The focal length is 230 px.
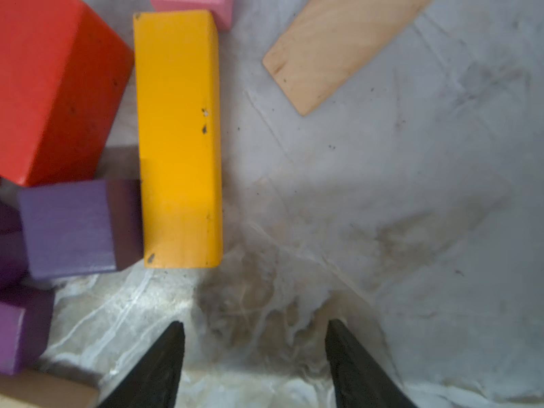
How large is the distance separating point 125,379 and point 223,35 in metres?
0.119

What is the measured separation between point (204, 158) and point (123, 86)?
0.050 metres

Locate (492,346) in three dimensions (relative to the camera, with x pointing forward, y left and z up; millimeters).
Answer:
(110, -98, -59)

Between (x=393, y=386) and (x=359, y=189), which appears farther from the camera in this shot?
(x=359, y=189)

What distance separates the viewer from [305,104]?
96mm

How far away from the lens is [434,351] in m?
0.109

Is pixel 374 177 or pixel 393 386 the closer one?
pixel 393 386

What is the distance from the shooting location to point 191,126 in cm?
8.3

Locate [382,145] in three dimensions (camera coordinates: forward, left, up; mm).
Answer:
(102, -47, 24)

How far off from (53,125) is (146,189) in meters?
0.035

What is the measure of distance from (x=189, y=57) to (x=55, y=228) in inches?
2.83

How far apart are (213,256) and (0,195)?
0.106 m

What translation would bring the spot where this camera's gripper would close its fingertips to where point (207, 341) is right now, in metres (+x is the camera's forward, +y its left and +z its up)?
(0.010, 0.024, -0.010)

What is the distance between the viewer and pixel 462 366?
11.0 centimetres

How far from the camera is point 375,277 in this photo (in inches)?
4.16

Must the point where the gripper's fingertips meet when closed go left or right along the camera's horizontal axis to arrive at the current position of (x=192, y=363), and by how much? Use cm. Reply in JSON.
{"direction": "left", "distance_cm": 3.2}

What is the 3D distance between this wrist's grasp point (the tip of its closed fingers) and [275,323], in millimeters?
13

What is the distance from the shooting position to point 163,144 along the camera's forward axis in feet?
0.274

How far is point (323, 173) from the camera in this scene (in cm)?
10.1

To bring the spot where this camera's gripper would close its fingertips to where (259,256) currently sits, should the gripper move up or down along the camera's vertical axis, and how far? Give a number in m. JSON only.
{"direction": "up", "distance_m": 0.028}

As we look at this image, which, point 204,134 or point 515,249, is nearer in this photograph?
point 204,134

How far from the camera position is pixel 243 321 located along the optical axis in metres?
0.105

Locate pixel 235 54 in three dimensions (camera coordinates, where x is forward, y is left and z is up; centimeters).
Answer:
(9.6, 1.6, 5.9)

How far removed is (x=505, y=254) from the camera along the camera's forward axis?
0.351ft

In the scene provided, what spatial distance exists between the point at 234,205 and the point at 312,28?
7.1 cm
